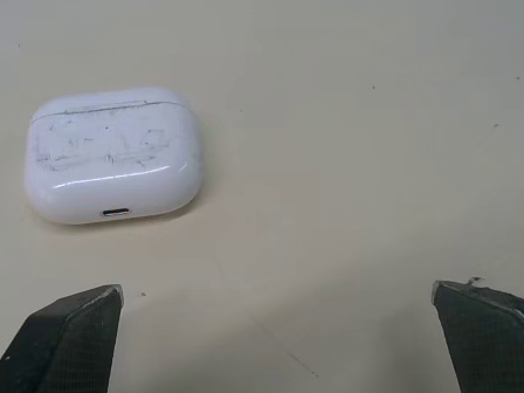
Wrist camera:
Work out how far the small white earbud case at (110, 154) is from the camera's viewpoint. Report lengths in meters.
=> Roughly 0.126 meters
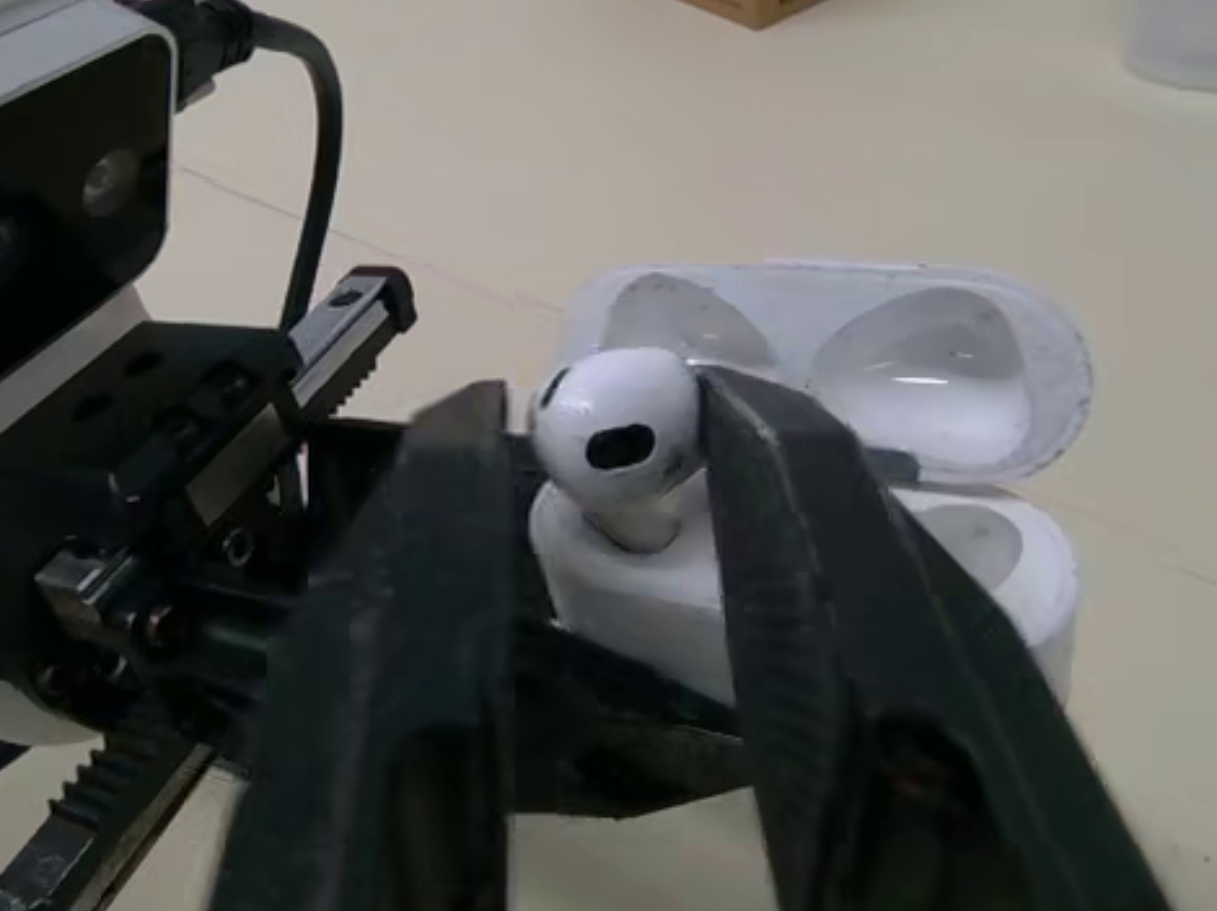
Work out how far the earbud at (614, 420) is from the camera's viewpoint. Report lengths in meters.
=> Roughly 0.092 meters
